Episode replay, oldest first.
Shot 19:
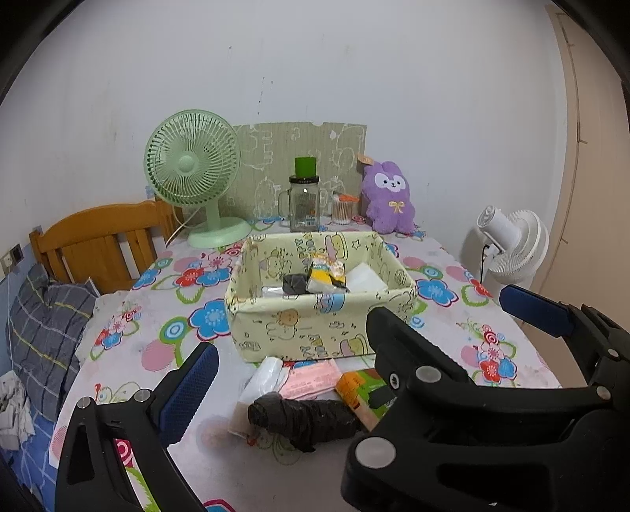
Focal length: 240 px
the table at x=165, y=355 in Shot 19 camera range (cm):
26.7
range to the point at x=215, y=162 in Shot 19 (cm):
40.8
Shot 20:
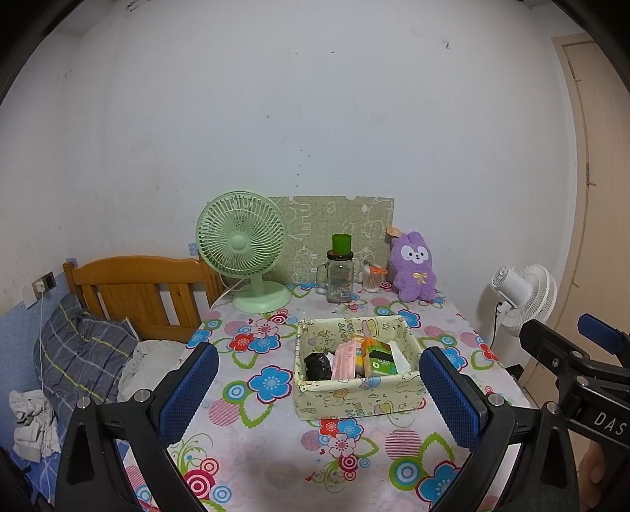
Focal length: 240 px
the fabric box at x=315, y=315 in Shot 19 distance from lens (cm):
23.0
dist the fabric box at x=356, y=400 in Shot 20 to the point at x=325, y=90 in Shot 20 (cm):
77.1
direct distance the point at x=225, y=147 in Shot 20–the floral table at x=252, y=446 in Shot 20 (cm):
75.0
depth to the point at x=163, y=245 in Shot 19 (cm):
68.8
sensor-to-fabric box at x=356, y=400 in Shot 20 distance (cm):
30.4
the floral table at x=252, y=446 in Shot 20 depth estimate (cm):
28.3
